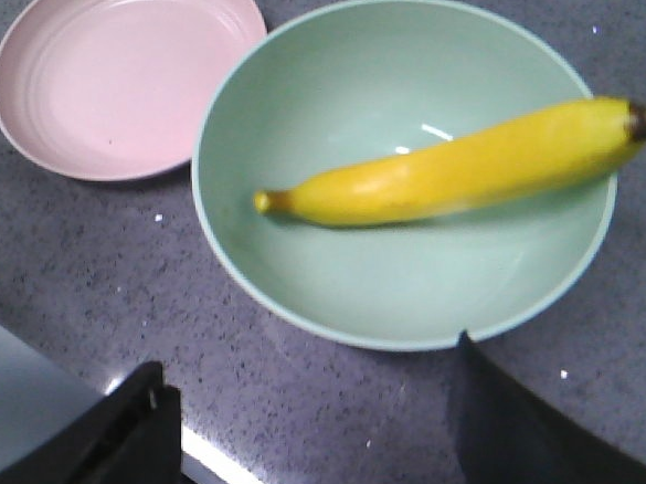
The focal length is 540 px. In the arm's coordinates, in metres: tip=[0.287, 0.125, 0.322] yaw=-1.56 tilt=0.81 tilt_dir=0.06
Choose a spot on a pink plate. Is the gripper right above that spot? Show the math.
Pink plate: at (106, 81)
Spot straight below the gripper: (335, 465)
Error right in the picture ≈ -0.156 m
Error up in the picture ≈ 0.266 m
Picture right, in the arm's axes = (cos(yaw), sin(yaw)) = (cos(-1.56), sin(-1.56)) = (0.011, -1.000)
Picture up, in the arm's axes = (-sin(yaw), cos(yaw)) = (1.000, 0.011)
Move = error right × picture right + error up × picture up = -0.156 × (0.011, -1.000) + 0.266 × (1.000, 0.011) = (0.264, 0.159) m
Target = tip + move = (0.287, 0.125) + (0.264, 0.159) = (0.551, 0.284) m
Distance to move = √(0.264² + 0.159²) = 0.308 m
Lined up (within 0.02 m)? 0.308 ≥ 0.02, so no
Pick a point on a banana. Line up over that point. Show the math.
Banana: at (567, 144)
Spot straight below the gripper: (335, 465)
Error right in the picture ≈ 0.108 m
Error up in the picture ≈ 0.120 m
Picture right, in the arm's axes = (cos(yaw), sin(yaw)) = (cos(-1.56), sin(-1.56)) = (0.011, -1.000)
Picture up, in the arm's axes = (-sin(yaw), cos(yaw)) = (1.000, 0.011)
Move = error right × picture right + error up × picture up = 0.108 × (0.011, -1.000) + 0.120 × (1.000, 0.011) = (0.121, -0.107) m
Target = tip + move = (0.287, 0.125) + (0.121, -0.107) = (0.408, 0.018) m
Distance to move = √(0.121² + (-0.107)²) = 0.162 m
Lined up to begin with (within 0.02 m)? 0.162 ≥ 0.02, so no
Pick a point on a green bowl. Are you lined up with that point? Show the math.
Green bowl: at (371, 77)
Spot straight below the gripper: (335, 465)
Error right in the picture ≈ 0.032 m
Error up in the picture ≈ 0.213 m
Picture right, in the arm's axes = (cos(yaw), sin(yaw)) = (cos(-1.56), sin(-1.56)) = (0.011, -1.000)
Picture up, in the arm's axes = (-sin(yaw), cos(yaw)) = (1.000, 0.011)
Move = error right × picture right + error up × picture up = 0.032 × (0.011, -1.000) + 0.213 × (1.000, 0.011) = (0.213, -0.030) m
Target = tip + move = (0.287, 0.125) + (0.213, -0.030) = (0.500, 0.095) m
Distance to move = √(0.213² + (-0.030)²) = 0.215 m
Lined up (within 0.02 m)? 0.215 ≥ 0.02, so no
